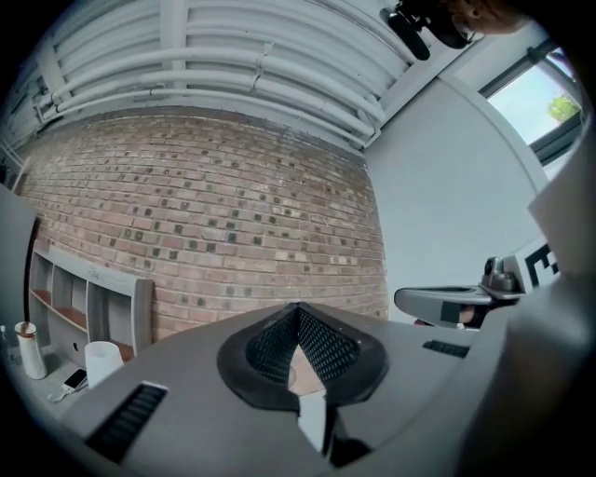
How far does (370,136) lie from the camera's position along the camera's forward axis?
0.95m

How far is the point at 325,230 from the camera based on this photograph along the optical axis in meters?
0.81

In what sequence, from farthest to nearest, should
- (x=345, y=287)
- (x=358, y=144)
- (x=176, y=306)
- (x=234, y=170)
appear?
(x=358, y=144)
(x=345, y=287)
(x=234, y=170)
(x=176, y=306)

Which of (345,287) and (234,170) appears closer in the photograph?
(234,170)

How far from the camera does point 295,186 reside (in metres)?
0.81

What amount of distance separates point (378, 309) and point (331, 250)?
555 mm

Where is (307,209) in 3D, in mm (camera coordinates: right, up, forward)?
(65, 157, 803)

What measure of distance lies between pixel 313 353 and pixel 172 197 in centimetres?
79.5

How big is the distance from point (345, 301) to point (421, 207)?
31.94 inches

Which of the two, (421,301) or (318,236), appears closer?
(421,301)

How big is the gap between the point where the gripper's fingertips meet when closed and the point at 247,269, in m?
0.54

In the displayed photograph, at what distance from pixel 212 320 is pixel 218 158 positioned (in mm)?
804

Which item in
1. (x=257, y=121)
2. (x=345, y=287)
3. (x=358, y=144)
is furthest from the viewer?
(x=358, y=144)

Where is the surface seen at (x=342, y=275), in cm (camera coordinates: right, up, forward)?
(26.3, -22.5, 77.2)

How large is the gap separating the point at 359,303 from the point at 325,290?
0.27 meters

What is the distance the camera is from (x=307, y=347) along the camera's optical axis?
0.08 meters

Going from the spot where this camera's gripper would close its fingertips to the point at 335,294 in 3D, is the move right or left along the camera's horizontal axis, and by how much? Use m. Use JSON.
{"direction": "right", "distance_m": 0.206}

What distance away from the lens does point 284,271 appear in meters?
0.65

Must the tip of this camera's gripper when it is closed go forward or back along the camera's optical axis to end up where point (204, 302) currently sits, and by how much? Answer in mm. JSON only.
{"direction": "forward", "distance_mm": 373}

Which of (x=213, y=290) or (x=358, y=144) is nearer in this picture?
(x=213, y=290)

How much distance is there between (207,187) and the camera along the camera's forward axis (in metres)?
0.61

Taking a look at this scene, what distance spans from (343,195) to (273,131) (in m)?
0.69

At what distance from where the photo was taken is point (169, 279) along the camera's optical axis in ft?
1.47

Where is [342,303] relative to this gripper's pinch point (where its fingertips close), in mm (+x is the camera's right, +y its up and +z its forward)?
(248, -322, 614)

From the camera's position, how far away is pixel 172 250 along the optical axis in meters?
0.48

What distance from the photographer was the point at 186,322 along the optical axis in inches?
16.90

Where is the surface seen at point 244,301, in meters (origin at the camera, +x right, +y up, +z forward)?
(-0.221, -0.278, 0.547)
